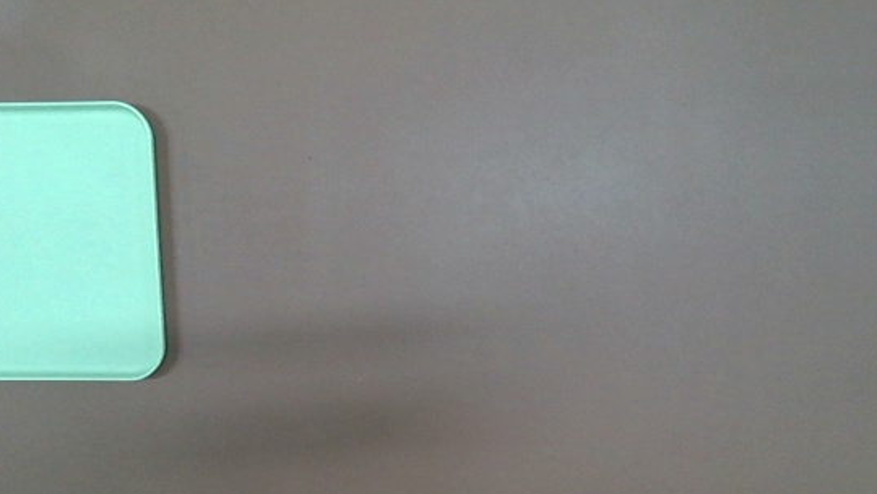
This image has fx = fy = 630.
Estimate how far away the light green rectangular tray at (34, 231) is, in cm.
60.9
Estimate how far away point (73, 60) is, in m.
0.587
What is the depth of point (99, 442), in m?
0.631
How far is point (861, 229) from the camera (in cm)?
57.7
